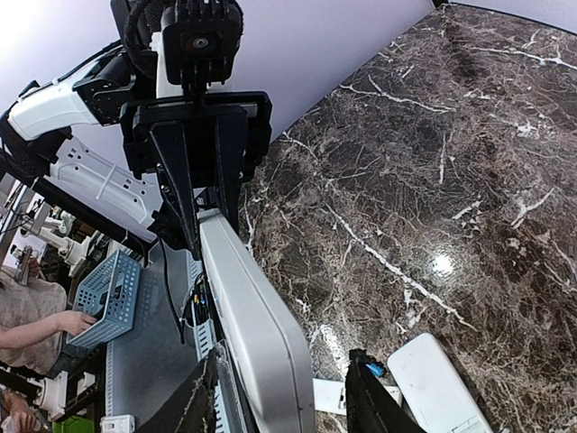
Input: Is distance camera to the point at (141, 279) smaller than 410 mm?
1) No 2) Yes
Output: 1) No
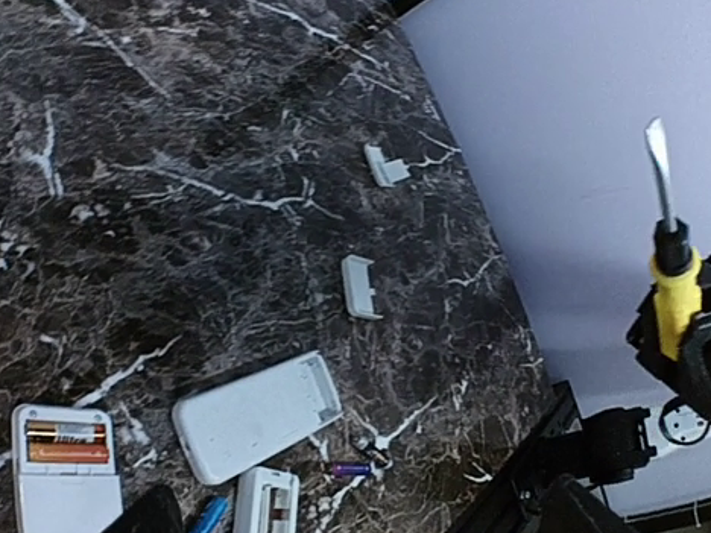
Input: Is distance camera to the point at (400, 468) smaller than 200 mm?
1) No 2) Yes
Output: 1) No
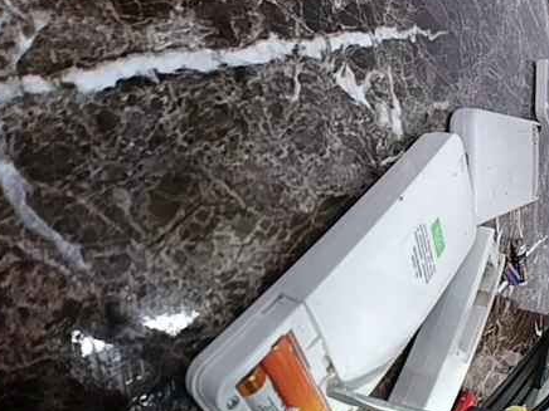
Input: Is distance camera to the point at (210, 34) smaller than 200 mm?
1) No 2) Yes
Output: 2) Yes
